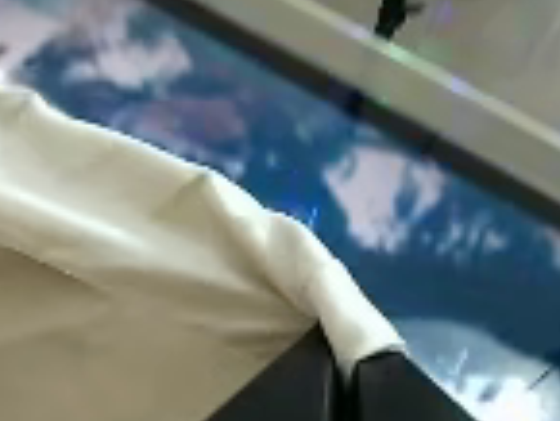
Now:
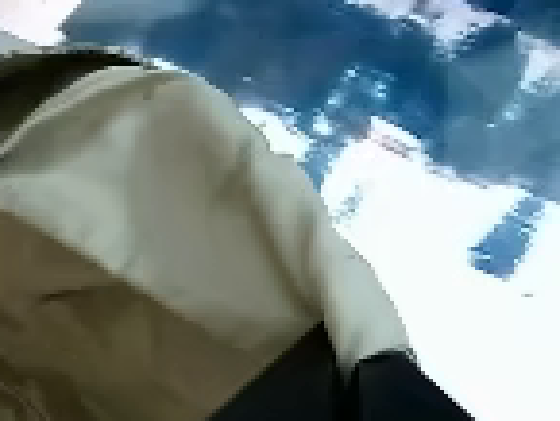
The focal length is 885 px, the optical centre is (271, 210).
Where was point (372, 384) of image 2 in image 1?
on the gripper
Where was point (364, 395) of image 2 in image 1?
on the gripper
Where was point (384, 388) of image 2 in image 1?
on the gripper
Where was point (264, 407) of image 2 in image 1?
on the gripper
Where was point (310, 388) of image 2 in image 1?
on the gripper
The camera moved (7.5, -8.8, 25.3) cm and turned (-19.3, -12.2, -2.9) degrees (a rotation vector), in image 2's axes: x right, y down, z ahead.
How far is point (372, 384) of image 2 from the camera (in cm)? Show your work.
In image 1: it moves with the camera, so can't triangulate
Depth by eye ≈ 13.4 cm
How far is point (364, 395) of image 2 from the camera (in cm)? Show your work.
In image 1: it moves with the camera, so can't triangulate
Depth by eye ≈ 13.1 cm
